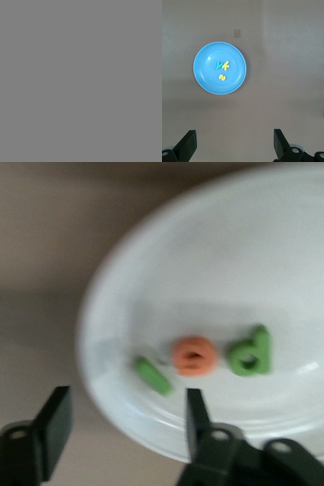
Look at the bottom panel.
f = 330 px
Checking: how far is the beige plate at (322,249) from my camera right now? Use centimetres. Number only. 16.3
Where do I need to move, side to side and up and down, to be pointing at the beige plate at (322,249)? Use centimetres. right 9.5, up 7.7
